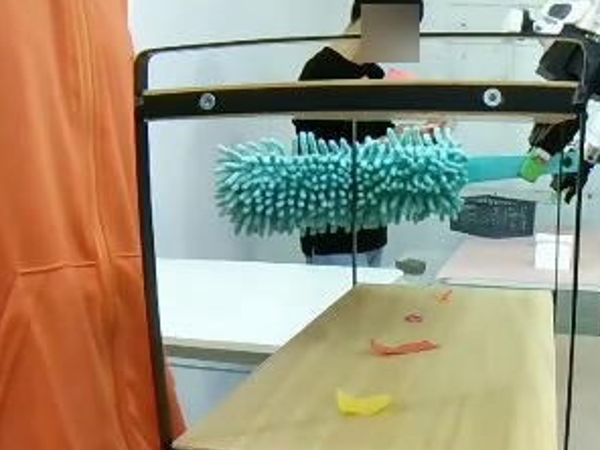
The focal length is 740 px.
(1) Estimate how far from the lens point (473, 303) is.
Solution: 636mm
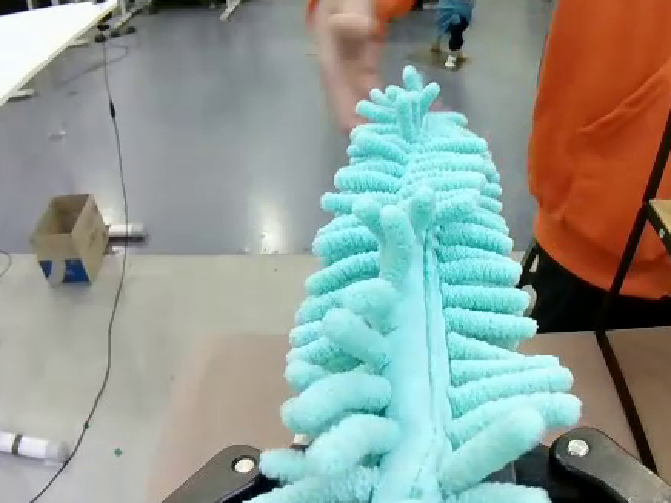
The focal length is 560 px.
(2) Estimate how far from the lens point (128, 260) is.
Solution: 2004mm
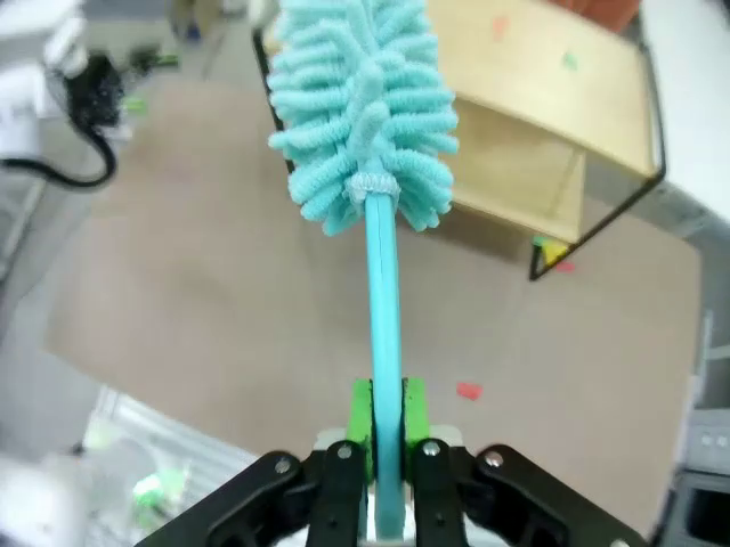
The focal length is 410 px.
(3) Estimate how far from the lens the teal duster seen at (365, 114) is.
Solution: 119mm
